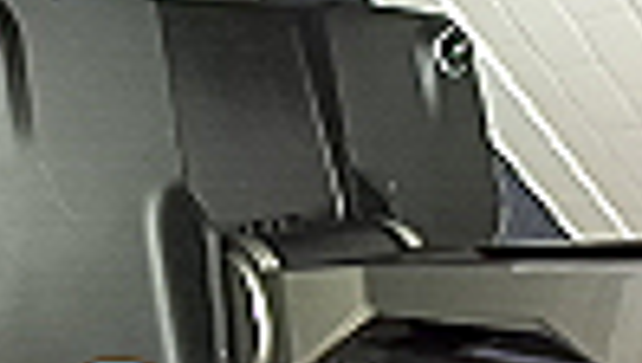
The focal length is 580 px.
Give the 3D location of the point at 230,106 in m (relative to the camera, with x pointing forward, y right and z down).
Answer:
(0.593, -0.093, -0.076)

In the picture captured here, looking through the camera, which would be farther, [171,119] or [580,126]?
[580,126]

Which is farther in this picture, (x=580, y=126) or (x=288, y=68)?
(x=580, y=126)

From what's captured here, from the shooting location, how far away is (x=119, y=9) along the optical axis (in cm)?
50.8

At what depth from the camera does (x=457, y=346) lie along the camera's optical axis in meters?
0.357

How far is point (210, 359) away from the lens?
18.09 inches

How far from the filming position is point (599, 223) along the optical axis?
1.294 m

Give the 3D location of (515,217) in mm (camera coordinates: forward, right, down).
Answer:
(1231, 385, 74)

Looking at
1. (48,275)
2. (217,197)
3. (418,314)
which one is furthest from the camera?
(217,197)

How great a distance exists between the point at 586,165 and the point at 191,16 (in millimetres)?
869

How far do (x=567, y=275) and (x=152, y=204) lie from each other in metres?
0.327

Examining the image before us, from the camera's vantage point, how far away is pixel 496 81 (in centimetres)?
111.0

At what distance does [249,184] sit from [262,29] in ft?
0.597

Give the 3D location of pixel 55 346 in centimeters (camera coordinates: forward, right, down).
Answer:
(41.2, -20.1, 12.6)

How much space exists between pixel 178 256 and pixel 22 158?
0.146 m

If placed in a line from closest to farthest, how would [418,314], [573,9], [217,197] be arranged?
[418,314]
[217,197]
[573,9]

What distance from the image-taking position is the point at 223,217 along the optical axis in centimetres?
55.1

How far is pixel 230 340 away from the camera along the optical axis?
1.515ft

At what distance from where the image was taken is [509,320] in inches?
11.58

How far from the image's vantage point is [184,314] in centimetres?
46.6

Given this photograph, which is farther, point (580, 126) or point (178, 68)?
point (580, 126)

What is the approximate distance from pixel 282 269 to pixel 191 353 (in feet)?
0.363

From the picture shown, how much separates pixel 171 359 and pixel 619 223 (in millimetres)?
1089
